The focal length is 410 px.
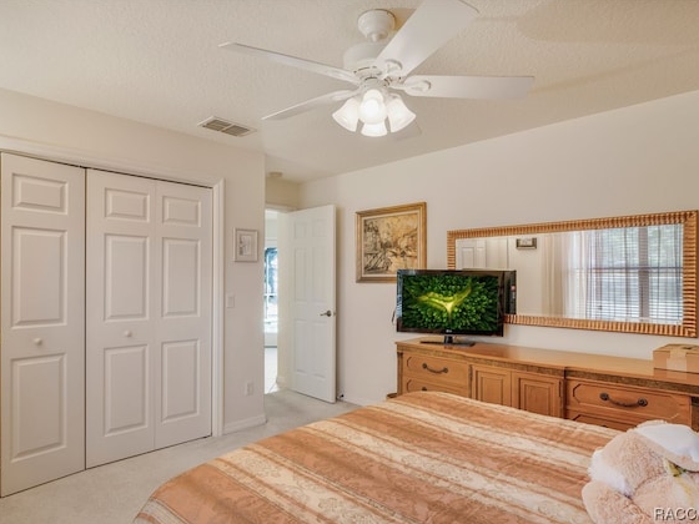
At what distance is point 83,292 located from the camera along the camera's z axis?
273 centimetres

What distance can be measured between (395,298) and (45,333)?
2.70 metres

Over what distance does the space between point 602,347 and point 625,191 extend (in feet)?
3.38

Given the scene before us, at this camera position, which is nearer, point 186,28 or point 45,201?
point 186,28

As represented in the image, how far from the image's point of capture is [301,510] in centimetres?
107

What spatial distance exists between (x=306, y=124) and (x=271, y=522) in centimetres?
254

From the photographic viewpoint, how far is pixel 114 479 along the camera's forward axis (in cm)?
261

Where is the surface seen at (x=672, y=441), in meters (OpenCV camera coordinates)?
(0.84, 0.47, 1.06)

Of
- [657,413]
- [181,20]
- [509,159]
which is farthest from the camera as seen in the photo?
[509,159]

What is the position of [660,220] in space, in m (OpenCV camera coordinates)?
(1.90, -0.26, 2.49)

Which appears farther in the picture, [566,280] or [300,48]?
[566,280]

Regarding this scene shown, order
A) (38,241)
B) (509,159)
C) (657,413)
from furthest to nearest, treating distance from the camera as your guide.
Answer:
(509,159)
(38,241)
(657,413)

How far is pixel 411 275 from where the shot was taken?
3.35 m

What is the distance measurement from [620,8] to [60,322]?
3.45 meters

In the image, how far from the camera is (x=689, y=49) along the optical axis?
1.98m

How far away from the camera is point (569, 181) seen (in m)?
2.87

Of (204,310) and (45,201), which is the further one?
(204,310)

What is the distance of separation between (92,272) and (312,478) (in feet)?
7.66

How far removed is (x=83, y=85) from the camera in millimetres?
2349

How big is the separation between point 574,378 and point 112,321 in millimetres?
3034

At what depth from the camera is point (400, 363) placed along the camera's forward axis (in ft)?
10.8

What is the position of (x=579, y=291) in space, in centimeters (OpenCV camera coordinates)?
(159, 20, 281)

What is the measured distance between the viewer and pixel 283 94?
2415mm
